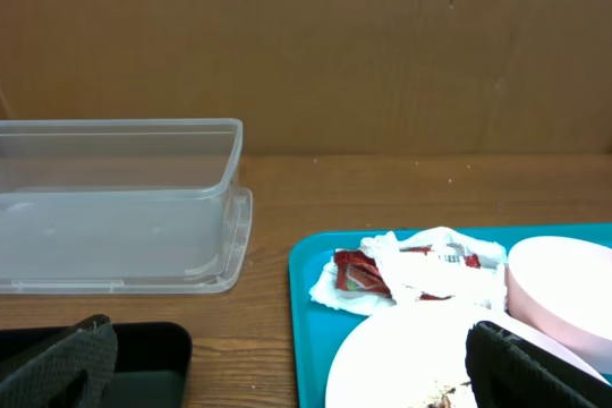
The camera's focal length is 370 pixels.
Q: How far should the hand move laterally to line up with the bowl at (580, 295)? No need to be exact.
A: Right by 10 inches
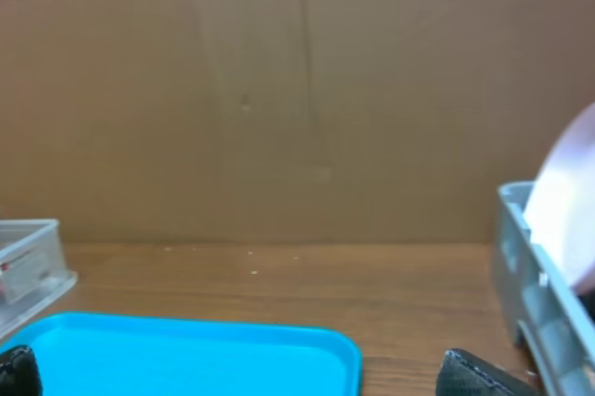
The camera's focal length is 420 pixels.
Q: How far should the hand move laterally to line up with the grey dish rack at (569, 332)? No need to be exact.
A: Right by 8 inches
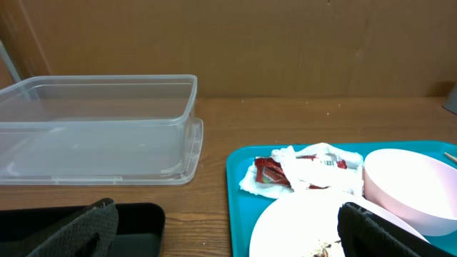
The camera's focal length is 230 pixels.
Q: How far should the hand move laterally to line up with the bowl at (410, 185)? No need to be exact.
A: Right by 10 inches
